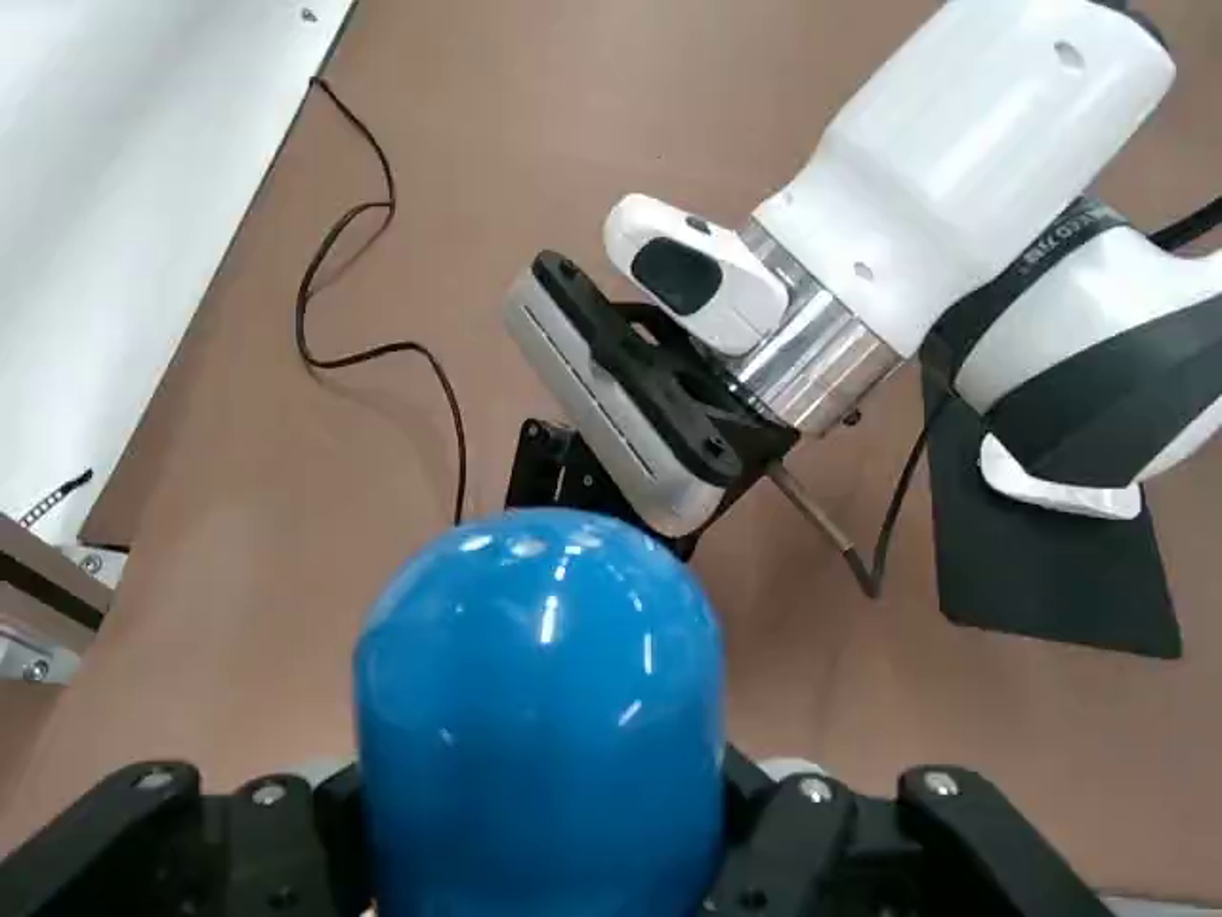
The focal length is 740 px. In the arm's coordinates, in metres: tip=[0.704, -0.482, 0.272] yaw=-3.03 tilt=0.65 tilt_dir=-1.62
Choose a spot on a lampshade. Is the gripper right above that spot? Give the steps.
Lampshade: pixel (537, 669)
Where the gripper would land: (575, 709)
Offset right in the image ≈ -0.008 m
Offset up in the image ≈ -0.009 m (measured parallel to the ground, though from here the point appears above the landing spot)
Image right, in the arm's axes = (cos(yaw), sin(yaw)) = (cos(-3.03), sin(-3.03)) = (-0.994, -0.111)
Image up, in the arm's axes = (-sin(yaw), cos(yaw)) = (0.111, -0.994)
Move = offset right × image right + offset up × image up = -0.008 × (-0.994, -0.111) + (-0.009) × (0.111, -0.994) = (0.007, 0.010) m
New position = tip + move = (0.704, -0.482) + (0.007, 0.010) = (0.711, -0.472) m
Distance to move = √(0.007² + 0.010²) = 0.012 m
Lined up (within 0.02 m)? 0.012 < 0.02, so yes
